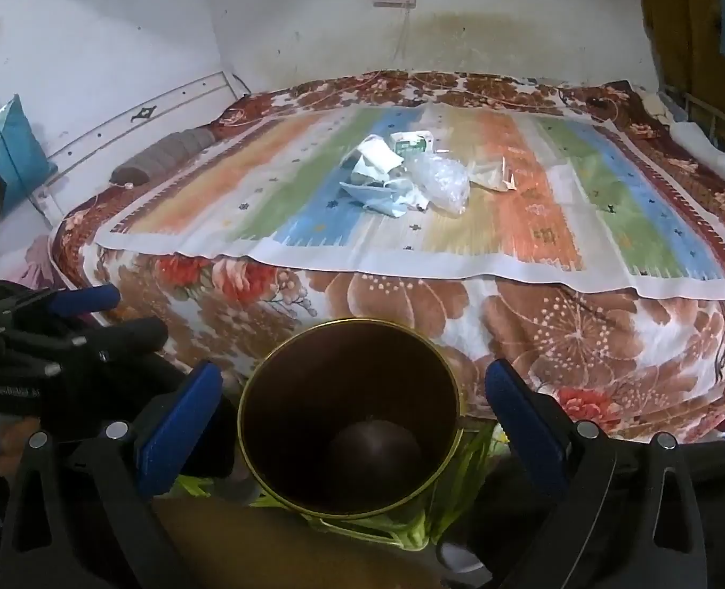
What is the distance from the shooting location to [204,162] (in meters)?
0.856

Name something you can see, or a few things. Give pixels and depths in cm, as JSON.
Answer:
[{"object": "bin", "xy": [351, 420], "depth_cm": 56.0}]

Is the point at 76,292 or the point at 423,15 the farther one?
the point at 423,15

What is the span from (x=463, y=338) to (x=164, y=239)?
531 mm

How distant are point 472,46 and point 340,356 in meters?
1.330

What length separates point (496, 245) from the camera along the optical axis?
38.1cm

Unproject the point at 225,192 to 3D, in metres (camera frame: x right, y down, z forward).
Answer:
(-0.298, -0.218, 0.642)

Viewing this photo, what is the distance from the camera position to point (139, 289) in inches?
21.56

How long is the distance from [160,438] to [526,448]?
108 millimetres

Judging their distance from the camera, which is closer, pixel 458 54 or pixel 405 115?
pixel 405 115

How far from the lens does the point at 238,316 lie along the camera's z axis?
19.29 inches

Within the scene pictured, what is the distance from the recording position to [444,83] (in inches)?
42.44

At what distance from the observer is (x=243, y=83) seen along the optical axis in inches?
55.47

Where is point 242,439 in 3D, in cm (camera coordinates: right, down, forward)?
(-12.5, 15.6, 30.7)

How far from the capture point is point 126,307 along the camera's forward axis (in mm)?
629

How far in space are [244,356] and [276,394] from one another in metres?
0.226

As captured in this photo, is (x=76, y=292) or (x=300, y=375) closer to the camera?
(x=76, y=292)

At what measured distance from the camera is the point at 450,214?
0.463 meters
